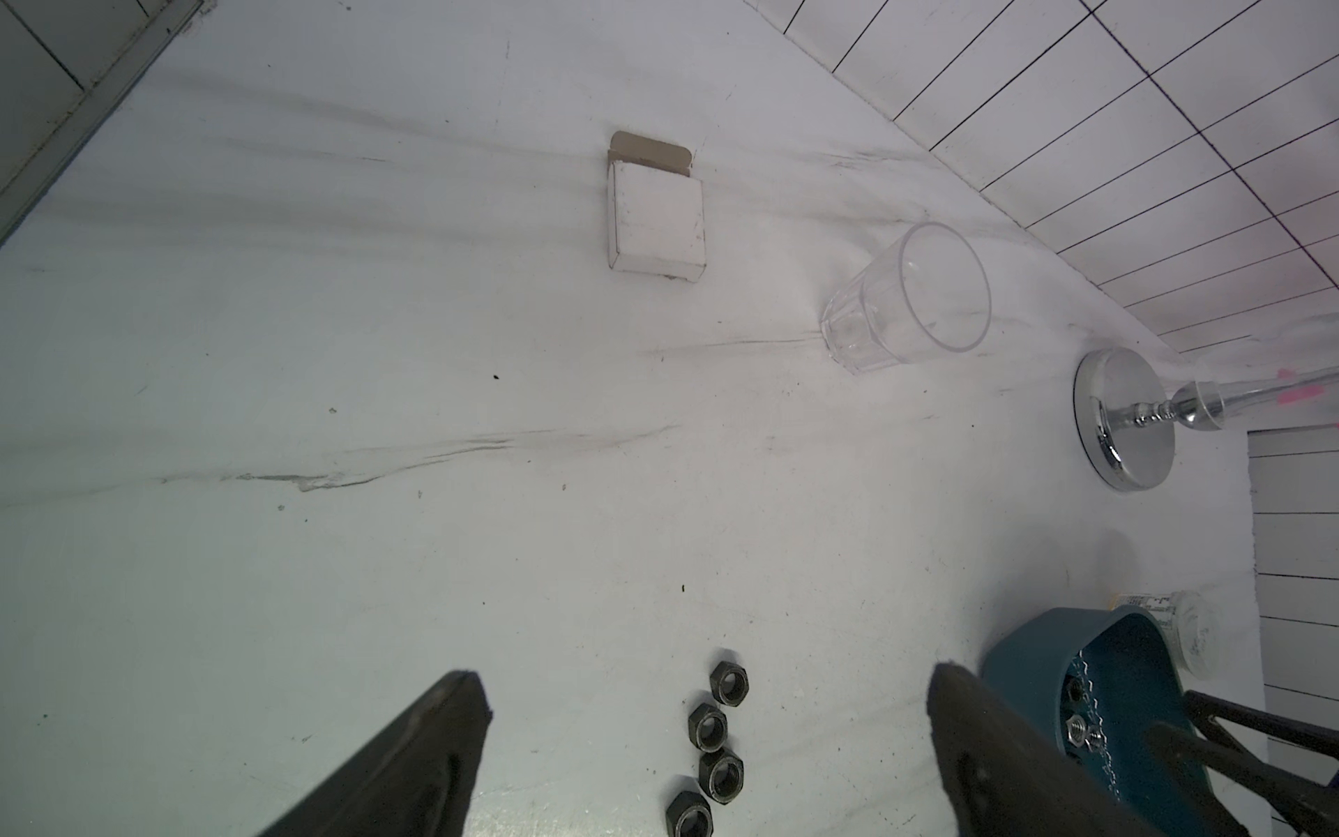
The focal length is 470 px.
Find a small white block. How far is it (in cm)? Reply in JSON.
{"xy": [657, 231], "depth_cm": 30.3}
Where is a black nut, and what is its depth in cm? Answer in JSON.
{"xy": [727, 678], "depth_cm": 29.5}
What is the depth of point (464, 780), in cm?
8.9
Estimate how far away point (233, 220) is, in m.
0.230
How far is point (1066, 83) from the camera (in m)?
0.395
